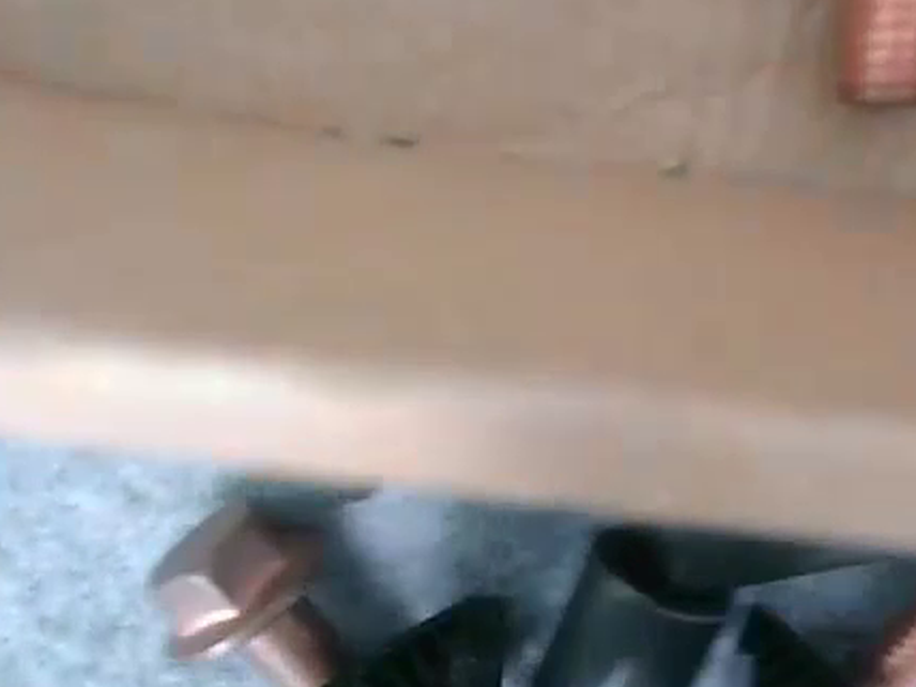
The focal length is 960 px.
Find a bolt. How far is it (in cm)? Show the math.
Pixel: (227, 585)
Edges: (161, 562), (324, 621)
Apparent size = √((324 − 161)² + (621 − 562)²) = 173 px
True size ≈ 1.9 cm
Distance = focal length × true size ÷ apparent size = 960 × 1.9 ÷ 173 = 10.5 cm
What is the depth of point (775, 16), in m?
0.086
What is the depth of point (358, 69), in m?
0.088
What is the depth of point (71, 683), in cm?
11.9
